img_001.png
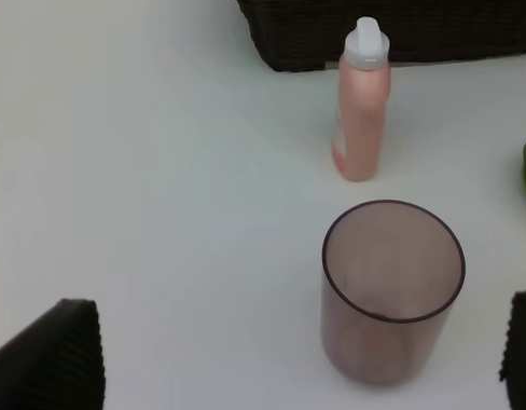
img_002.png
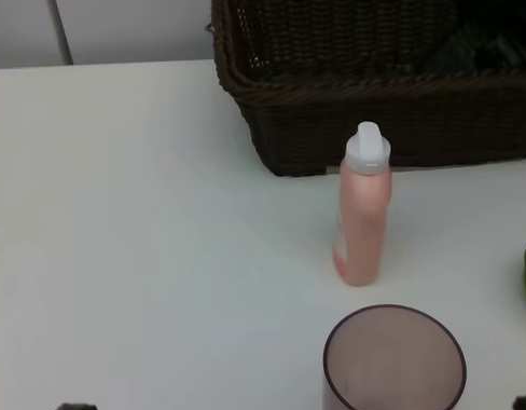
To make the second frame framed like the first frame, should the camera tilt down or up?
down
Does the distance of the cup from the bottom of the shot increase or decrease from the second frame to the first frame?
increase
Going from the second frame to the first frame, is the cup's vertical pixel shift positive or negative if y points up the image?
positive
